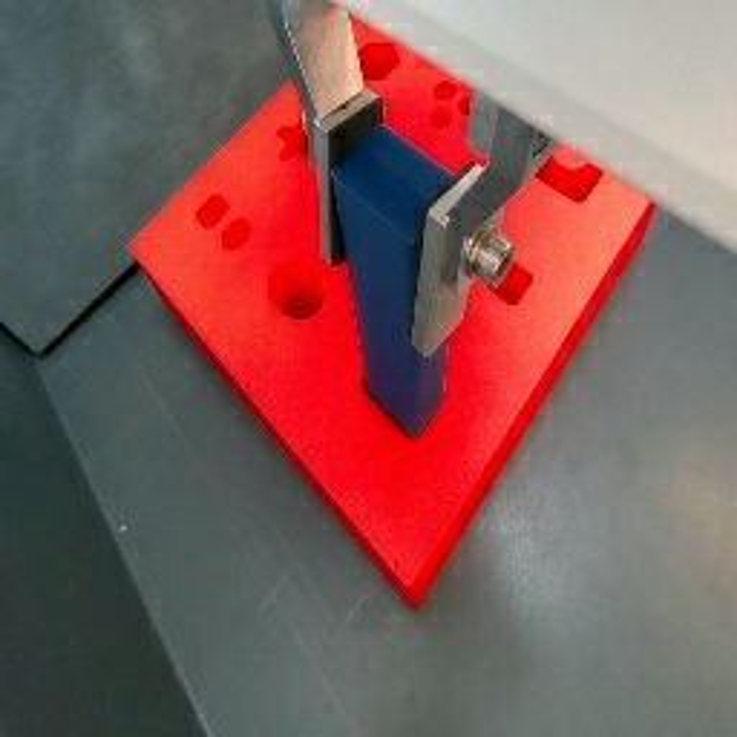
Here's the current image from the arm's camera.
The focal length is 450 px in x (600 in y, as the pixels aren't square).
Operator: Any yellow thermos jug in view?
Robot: no
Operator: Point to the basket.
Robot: not in the image
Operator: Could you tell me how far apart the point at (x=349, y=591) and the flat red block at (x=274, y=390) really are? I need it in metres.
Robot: 0.086 meters
